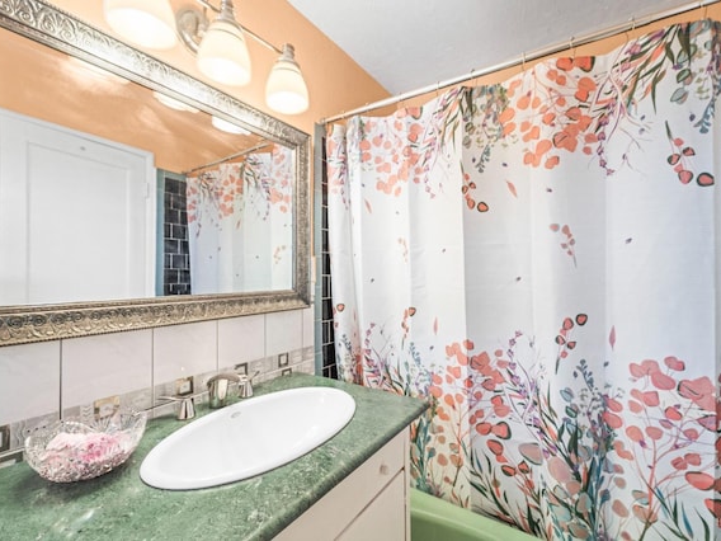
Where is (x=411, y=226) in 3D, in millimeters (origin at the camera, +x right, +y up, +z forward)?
(209, 179, 1331)

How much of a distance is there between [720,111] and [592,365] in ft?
2.59

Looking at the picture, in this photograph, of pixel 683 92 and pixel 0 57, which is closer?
pixel 0 57

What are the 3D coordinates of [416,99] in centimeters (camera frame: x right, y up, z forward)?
(34, 103, 196)

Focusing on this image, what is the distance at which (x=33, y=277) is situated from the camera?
70 centimetres

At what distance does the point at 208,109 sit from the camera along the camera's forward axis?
104cm

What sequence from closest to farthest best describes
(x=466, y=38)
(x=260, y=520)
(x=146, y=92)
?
(x=260, y=520) → (x=146, y=92) → (x=466, y=38)

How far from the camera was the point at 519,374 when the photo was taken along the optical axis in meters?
1.15

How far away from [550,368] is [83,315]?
1.34 meters

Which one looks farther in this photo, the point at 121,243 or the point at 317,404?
the point at 317,404

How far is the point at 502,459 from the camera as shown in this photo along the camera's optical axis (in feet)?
3.91

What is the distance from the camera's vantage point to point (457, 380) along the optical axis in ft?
4.08

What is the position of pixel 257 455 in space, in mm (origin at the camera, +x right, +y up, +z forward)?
(-297, -529, 920)

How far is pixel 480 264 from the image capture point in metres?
1.21

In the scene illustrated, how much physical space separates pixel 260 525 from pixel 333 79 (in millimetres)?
1732

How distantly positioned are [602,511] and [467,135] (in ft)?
4.34

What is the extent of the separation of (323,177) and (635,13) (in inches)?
60.2

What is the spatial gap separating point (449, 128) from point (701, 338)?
98 centimetres

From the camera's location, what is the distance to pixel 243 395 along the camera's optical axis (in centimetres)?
104

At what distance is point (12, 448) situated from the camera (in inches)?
26.5

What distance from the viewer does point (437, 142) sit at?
4.16ft

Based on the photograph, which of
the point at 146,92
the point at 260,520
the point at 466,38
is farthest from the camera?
the point at 466,38

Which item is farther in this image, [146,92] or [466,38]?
[466,38]
